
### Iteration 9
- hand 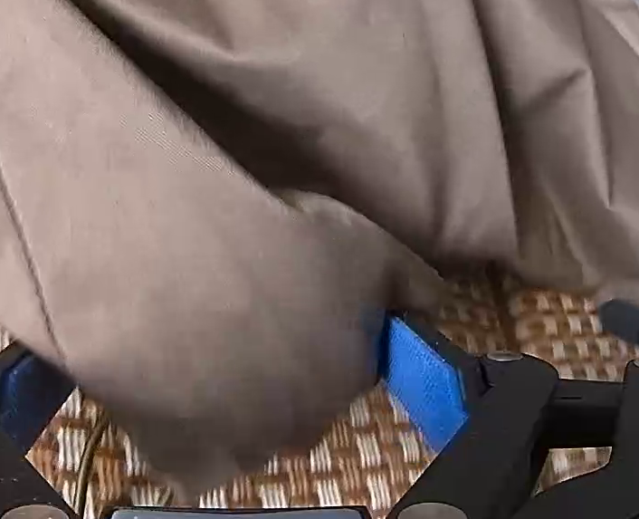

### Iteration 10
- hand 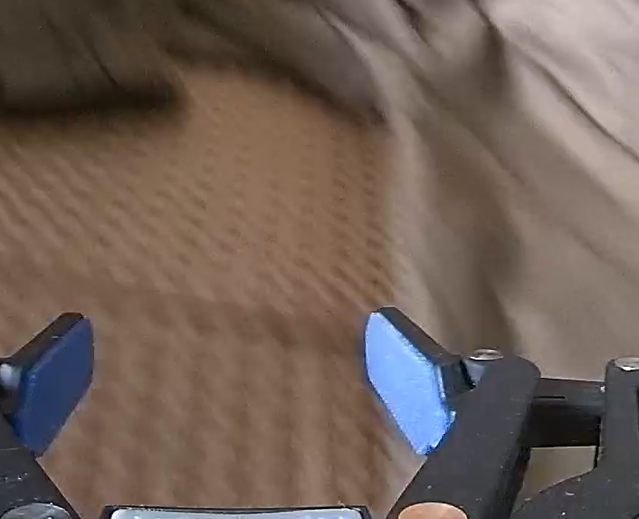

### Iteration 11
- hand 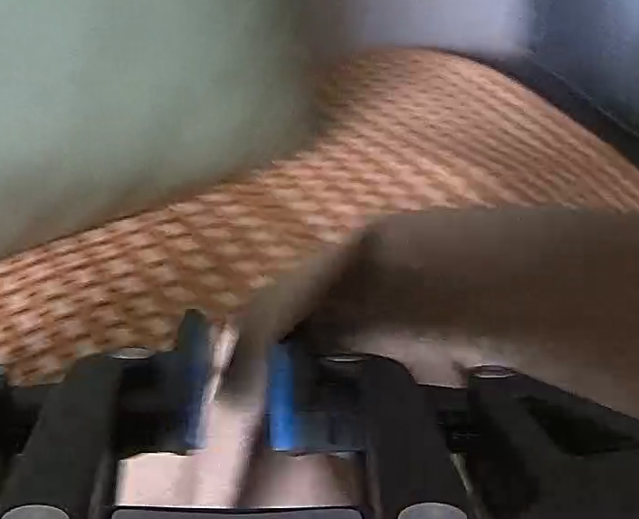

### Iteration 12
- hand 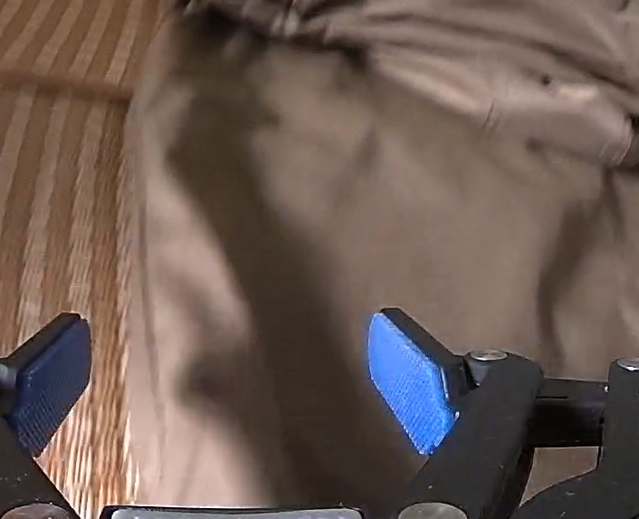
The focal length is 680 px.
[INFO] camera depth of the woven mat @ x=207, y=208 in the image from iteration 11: 0.346 metres
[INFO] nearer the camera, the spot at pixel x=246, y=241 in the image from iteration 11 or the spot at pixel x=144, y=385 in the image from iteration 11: the spot at pixel x=144, y=385 in the image from iteration 11
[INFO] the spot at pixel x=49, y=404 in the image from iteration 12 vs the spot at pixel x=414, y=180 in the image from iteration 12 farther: the spot at pixel x=414, y=180 in the image from iteration 12
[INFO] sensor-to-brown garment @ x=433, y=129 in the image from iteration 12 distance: 0.372 metres
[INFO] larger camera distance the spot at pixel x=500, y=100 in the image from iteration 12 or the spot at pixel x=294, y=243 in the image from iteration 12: the spot at pixel x=500, y=100 in the image from iteration 12
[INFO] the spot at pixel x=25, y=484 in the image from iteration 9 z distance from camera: 0.067 metres
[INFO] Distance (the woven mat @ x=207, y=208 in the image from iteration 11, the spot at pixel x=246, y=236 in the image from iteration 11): 0.029 metres
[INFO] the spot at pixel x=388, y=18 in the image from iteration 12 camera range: 0.402 metres
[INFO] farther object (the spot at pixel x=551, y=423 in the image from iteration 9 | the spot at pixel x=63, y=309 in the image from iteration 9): the spot at pixel x=63, y=309 in the image from iteration 9
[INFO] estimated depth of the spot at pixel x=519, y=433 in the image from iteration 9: 0.083 metres
